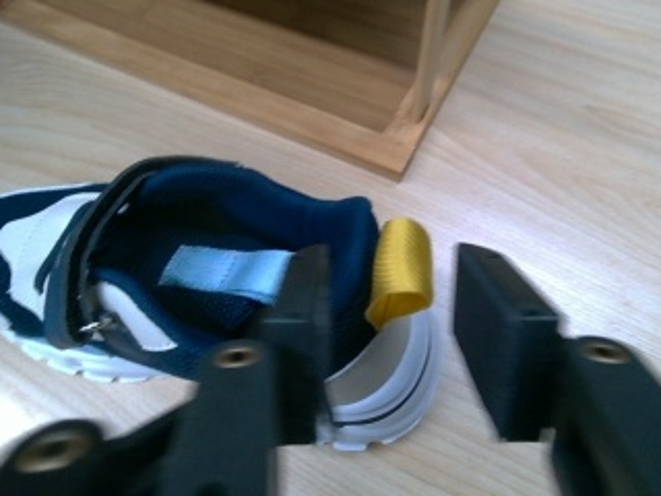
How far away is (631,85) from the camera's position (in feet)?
0.90

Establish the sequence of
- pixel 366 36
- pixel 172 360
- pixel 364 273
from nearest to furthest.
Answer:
pixel 364 273 → pixel 172 360 → pixel 366 36

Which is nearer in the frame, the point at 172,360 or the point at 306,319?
the point at 306,319

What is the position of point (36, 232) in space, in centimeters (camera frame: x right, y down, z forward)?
(-12.3, -0.7, 19.3)

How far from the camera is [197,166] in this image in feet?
0.50

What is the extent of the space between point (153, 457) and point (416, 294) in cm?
6.4

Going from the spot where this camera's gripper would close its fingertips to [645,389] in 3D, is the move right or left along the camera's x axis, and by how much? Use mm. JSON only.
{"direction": "right", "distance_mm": 27}

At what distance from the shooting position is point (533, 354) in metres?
0.07

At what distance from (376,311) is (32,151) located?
26.6 cm

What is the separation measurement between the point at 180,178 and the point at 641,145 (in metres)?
0.26

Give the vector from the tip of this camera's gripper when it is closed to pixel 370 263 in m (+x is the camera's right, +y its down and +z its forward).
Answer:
(-0.005, -0.003, 0.003)

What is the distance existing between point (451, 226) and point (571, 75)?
14.1 centimetres

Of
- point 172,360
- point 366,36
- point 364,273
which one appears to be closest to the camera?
point 364,273

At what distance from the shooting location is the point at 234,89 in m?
0.28

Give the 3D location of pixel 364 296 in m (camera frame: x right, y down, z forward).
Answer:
(0.009, 0.012, 0.111)

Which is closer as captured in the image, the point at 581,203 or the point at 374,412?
the point at 374,412

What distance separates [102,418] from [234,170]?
13.7 cm

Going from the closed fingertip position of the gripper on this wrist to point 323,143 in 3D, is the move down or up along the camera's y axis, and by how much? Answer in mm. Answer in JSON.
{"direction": "up", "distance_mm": 67}

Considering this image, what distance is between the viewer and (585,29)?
11.74 inches

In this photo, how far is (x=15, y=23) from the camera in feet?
1.06

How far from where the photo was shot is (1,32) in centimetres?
33.0

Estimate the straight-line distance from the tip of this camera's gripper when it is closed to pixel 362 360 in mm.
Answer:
64

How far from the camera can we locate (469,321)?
88 millimetres

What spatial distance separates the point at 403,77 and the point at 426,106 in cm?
3.6

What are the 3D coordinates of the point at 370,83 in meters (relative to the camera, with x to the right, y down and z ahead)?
(0.026, -0.103, 0.281)

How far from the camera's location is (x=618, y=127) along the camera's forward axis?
262 mm
